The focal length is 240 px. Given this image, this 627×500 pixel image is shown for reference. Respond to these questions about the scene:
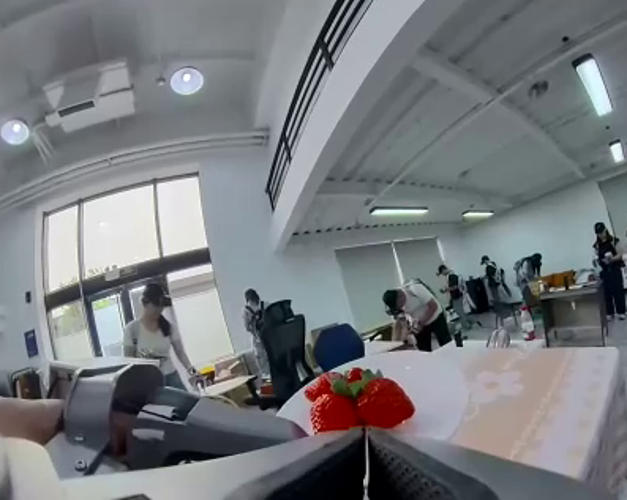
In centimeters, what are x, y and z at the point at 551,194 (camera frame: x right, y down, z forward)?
(460.3, -146.5, 343.3)

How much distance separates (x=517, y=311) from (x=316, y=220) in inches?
160.44

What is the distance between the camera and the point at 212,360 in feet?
13.651

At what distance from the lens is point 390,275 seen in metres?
4.928

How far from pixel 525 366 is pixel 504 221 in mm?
5192

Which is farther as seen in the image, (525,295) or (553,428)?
(525,295)

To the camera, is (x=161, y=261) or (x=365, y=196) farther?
(x=161, y=261)

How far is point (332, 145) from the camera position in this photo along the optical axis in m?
2.170

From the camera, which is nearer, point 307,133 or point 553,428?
point 553,428

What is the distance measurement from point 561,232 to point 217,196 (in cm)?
683.8

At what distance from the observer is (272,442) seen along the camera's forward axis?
102 millimetres

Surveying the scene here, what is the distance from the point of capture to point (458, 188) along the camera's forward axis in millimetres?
4010

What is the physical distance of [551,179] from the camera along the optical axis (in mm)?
3473

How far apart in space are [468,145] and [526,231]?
8.764 ft

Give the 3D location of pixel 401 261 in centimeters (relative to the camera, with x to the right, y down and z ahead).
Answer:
(192.8, 19.3, 503.4)

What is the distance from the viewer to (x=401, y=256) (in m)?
5.061

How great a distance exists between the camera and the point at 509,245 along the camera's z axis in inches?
158.17
